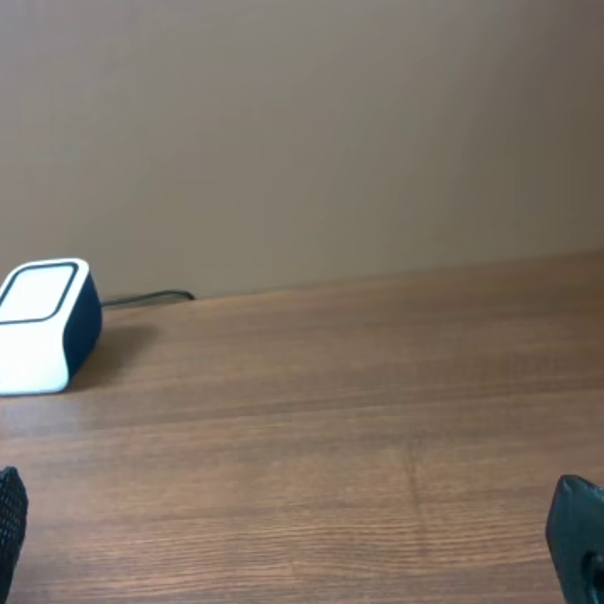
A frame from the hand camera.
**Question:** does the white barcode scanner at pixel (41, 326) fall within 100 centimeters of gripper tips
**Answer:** Yes

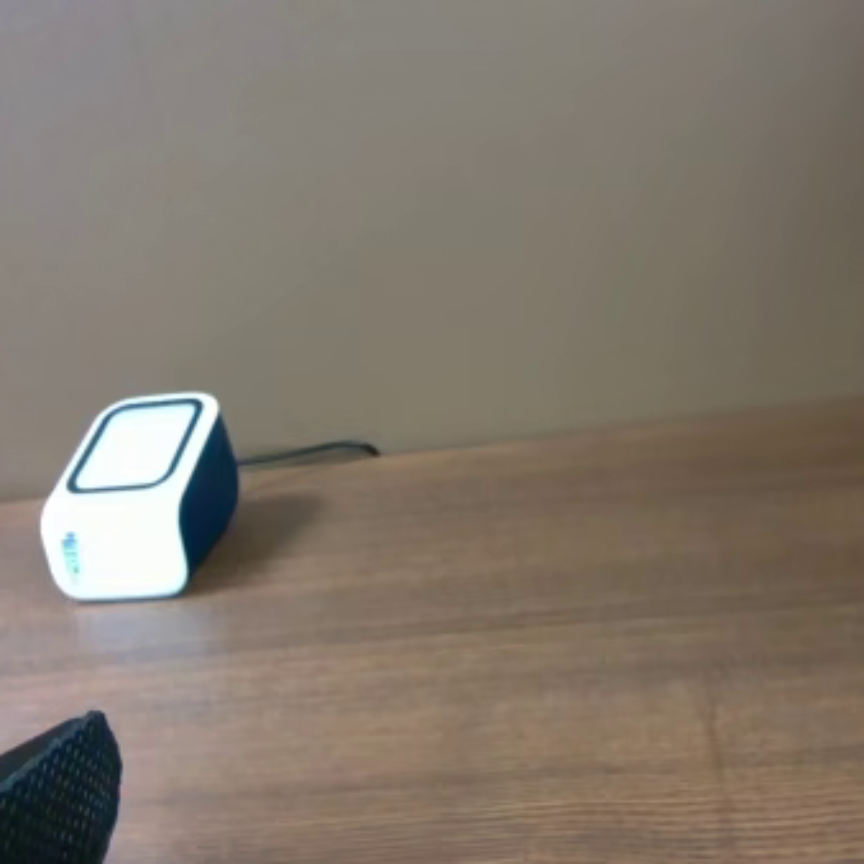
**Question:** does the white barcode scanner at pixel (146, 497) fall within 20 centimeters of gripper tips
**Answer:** No

